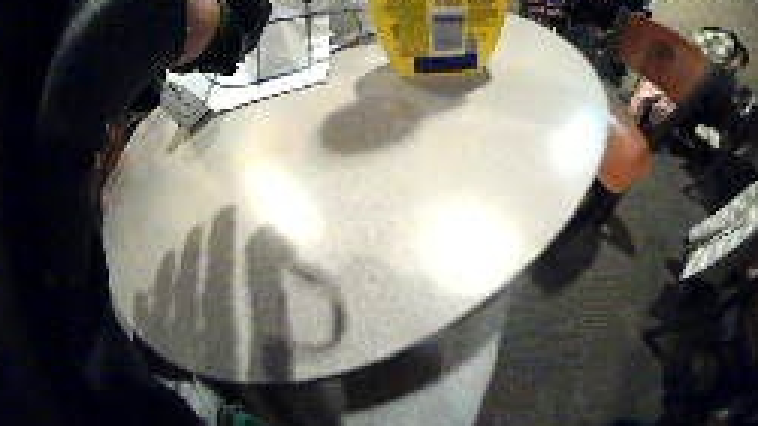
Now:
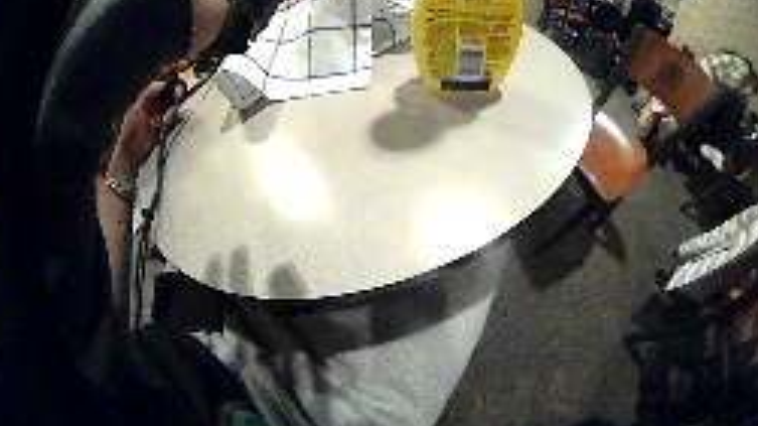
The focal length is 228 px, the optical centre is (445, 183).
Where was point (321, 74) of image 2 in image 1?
[272, 74]
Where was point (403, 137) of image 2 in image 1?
[373, 132]
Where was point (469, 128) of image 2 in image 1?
[455, 115]
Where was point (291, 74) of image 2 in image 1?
[239, 79]
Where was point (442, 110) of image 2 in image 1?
[419, 97]
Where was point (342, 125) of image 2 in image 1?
[295, 125]
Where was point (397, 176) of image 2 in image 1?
[359, 182]
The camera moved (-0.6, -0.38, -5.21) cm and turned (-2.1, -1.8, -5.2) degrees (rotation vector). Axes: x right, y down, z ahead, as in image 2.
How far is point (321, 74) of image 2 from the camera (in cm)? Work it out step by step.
Match in image 1: (272, 74)
Lens distortion: too large to triangulate
Depth: about 24.1 cm
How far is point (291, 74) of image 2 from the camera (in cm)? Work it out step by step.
Match in image 1: (239, 79)
Lens distortion: too large to triangulate
Depth: about 23.0 cm
